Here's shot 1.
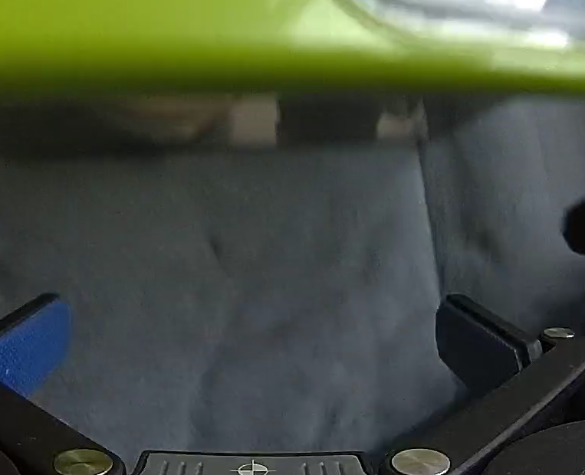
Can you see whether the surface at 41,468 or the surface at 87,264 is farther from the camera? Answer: Looks like the surface at 87,264.
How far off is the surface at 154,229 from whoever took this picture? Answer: Roughly 0.29 m.
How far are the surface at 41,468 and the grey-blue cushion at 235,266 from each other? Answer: Best guess: 0.24 m.
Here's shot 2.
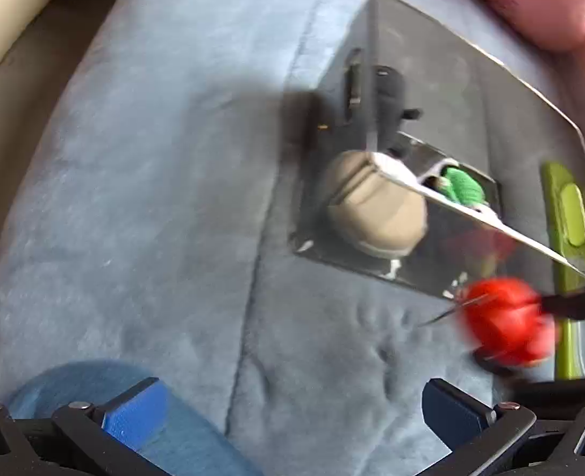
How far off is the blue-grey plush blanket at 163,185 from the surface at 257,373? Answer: Around 0.17 m, point to point.
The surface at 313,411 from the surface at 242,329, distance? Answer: They're about 0.09 m apart.
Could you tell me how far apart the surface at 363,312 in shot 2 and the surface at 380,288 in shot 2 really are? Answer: They're about 0.03 m apart.
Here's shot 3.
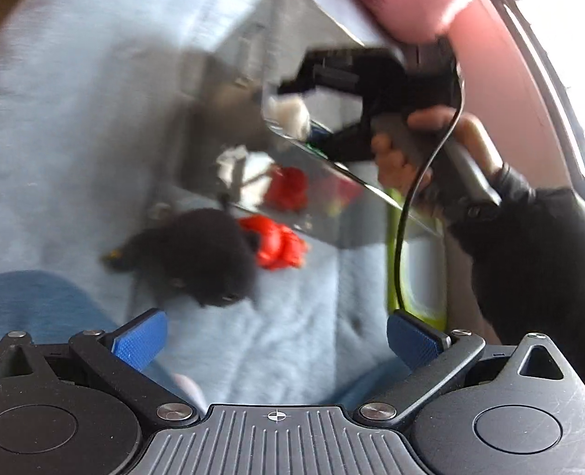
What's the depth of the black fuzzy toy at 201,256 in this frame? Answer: About 0.30 m.
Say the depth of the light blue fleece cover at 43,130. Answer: The depth is 0.25 m.
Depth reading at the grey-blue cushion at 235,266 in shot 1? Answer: The grey-blue cushion at 235,266 in shot 1 sits about 0.30 m away.
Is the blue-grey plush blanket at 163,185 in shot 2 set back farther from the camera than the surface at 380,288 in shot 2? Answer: Nope.
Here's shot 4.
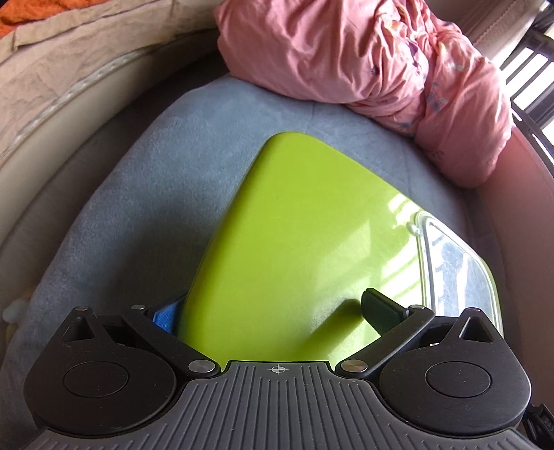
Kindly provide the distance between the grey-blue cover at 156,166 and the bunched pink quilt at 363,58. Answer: Roughly 0.38 m in a straight line.
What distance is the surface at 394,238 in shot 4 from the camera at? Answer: It's about 0.19 m away.
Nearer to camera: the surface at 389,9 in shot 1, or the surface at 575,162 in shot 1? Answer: The surface at 389,9 in shot 1 is nearer.
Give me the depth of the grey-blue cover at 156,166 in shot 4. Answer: Roughly 0.29 m.
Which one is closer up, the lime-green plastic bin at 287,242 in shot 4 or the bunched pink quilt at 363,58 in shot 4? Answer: That's the lime-green plastic bin.
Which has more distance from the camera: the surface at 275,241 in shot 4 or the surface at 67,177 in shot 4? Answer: It would be the surface at 67,177 in shot 4.
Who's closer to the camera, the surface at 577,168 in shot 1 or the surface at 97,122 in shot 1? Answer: The surface at 97,122 in shot 1 is the nearer one.
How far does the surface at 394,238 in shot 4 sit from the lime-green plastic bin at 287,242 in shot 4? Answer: roughly 0.10 m
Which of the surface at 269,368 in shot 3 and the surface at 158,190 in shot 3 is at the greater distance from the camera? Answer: It's the surface at 269,368 in shot 3.
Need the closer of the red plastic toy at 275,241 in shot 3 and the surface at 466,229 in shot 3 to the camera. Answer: The surface at 466,229 in shot 3, it seems.
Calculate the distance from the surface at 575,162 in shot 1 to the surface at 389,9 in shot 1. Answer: It comes to 0.27 m.
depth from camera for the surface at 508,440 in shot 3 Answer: Looks like 0.05 m.
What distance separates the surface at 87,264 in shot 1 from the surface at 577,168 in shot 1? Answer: I'd say 0.34 m.
